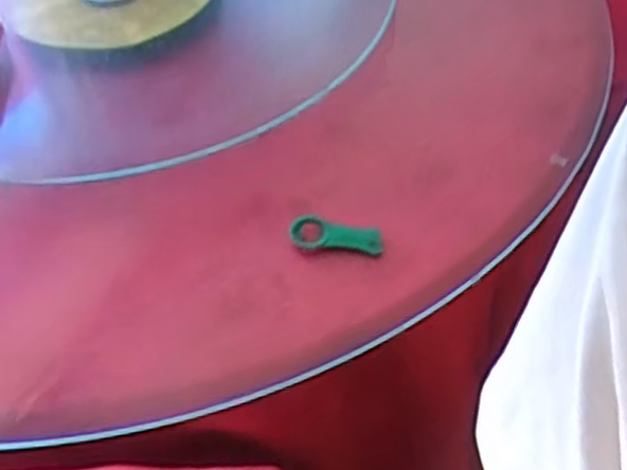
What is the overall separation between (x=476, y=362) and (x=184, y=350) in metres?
0.362

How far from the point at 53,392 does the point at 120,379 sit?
0.071 m

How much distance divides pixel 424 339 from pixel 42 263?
478 millimetres

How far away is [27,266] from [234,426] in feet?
1.162

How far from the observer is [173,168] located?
102.3 centimetres

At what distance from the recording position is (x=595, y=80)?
4.082 ft

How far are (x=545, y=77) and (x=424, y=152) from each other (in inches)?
11.05

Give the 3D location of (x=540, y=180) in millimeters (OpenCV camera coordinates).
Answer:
(292, -70, 1034)

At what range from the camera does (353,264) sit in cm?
93.7

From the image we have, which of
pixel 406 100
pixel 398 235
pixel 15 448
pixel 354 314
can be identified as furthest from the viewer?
pixel 406 100

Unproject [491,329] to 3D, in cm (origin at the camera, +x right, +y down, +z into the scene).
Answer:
(22.1, 11.8, 100.0)

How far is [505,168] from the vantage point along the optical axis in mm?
1101

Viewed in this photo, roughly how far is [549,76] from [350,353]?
618 mm

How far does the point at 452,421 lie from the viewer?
102.0 cm

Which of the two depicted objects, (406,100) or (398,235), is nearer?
(398,235)

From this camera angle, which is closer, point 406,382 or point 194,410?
point 194,410

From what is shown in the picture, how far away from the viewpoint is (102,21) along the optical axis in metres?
1.180

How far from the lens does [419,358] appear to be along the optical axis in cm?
91.8

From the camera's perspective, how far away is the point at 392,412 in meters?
0.952

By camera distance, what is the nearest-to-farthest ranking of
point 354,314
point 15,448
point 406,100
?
point 15,448
point 354,314
point 406,100

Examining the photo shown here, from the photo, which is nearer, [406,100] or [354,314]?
[354,314]

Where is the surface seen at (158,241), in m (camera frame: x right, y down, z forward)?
(-0.192, 0.009, 1.007)

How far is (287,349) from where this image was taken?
33.64 inches
